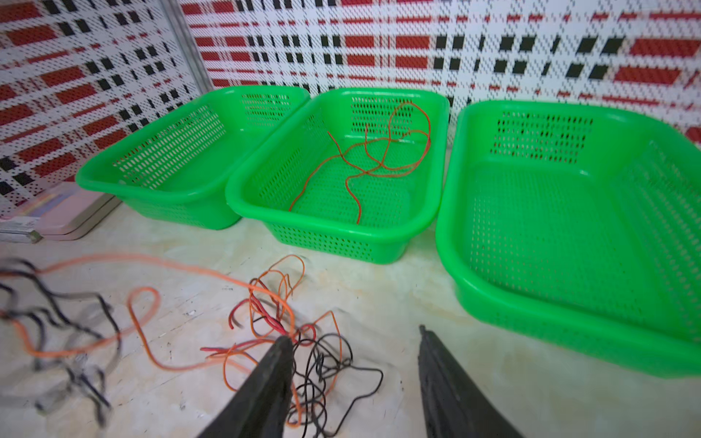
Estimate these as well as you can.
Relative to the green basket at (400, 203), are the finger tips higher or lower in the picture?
lower
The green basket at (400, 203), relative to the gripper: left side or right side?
right
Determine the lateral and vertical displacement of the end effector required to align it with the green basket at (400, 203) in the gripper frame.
3.1 in to the right and 3.0 in down
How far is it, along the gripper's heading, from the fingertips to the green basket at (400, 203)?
11.8 in
